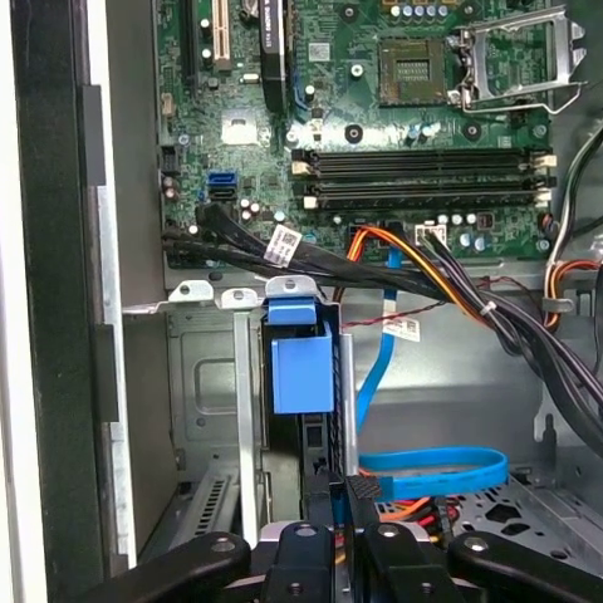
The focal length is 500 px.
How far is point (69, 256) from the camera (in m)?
0.153
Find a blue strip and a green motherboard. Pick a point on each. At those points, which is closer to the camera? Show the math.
Blue strip: pixel (368, 388), depth ≈ 26.5 cm
Green motherboard: pixel (363, 113), depth ≈ 31.1 cm
Depths: 26.5 < 31.1
Closer to the camera: blue strip
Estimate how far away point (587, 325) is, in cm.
26.8
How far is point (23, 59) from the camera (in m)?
0.150
